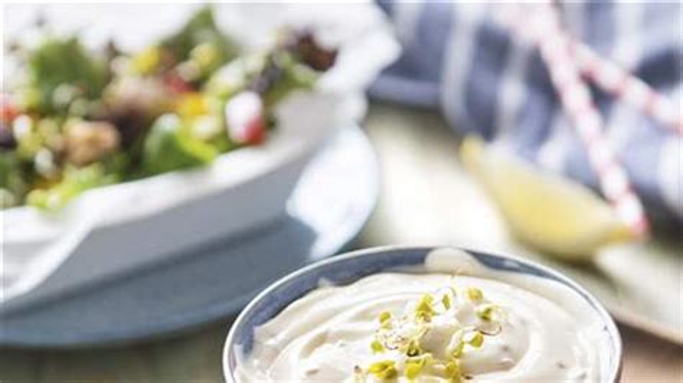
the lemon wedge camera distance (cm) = 91
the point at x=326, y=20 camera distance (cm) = 99
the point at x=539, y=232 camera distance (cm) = 91
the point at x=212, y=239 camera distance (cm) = 89
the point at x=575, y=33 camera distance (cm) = 102
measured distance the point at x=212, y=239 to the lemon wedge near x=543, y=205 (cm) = 13
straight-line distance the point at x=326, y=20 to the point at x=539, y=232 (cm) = 15
